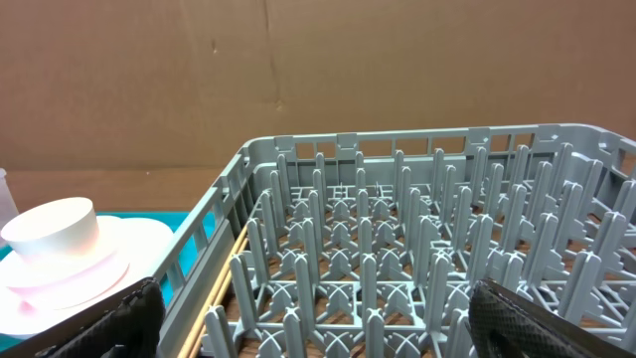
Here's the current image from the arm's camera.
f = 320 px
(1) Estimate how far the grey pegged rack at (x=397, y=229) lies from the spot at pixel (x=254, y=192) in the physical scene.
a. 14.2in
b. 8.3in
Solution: b
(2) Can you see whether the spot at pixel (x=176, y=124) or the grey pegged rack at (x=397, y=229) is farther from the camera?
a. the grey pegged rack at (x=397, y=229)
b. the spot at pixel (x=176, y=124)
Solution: b
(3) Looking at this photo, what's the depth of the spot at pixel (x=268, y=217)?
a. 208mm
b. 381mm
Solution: b
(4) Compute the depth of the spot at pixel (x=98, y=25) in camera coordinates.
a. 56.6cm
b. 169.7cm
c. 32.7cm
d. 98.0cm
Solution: a
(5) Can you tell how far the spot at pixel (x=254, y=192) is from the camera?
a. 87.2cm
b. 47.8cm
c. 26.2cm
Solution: b
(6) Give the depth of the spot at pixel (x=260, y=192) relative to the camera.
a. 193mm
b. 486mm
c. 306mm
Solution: b
